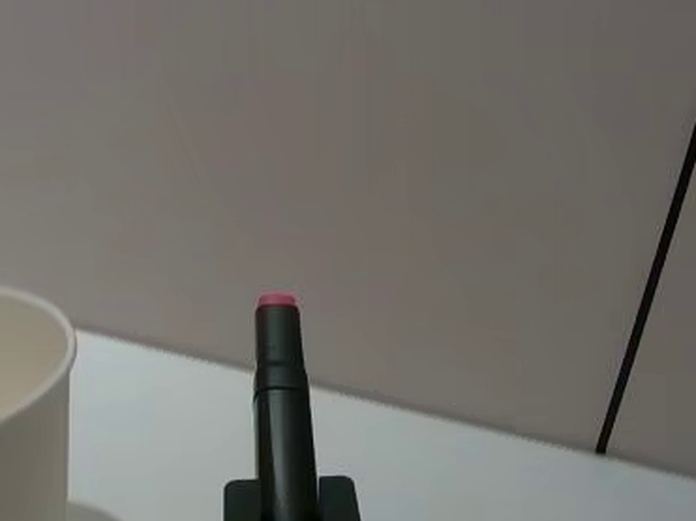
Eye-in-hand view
What distance separates pixel (663, 167) from pixel (302, 115)?
A) 21.5 cm
B) 15.2 cm
C) 7.6 cm
D) 10.7 cm

B

depth check: pixel (128, 362) vs pixel (659, 342), which is farther
A) pixel (659, 342)
B) pixel (128, 362)

B

Tell me how far into the scene pixel (136, 370) sits, measured from the camera.
A) 65.2 cm
B) 40.5 cm

B

Which sits closer to the camera, pixel (663, 167) or pixel (529, 342), in this frame?
A) pixel (529, 342)
B) pixel (663, 167)

B

